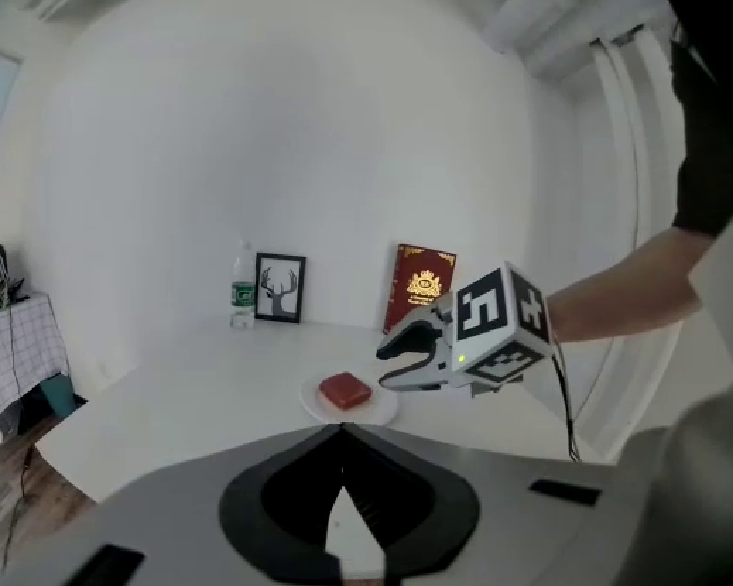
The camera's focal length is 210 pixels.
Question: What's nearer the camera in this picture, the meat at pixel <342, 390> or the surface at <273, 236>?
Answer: The nearer one is the meat at pixel <342, 390>.

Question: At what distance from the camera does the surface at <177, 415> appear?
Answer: Maybe 19 cm.

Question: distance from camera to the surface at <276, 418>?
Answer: Roughly 24 cm from the viewpoint.

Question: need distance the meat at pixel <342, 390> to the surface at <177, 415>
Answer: approx 24 cm

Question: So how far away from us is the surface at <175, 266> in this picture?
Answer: 55 cm.

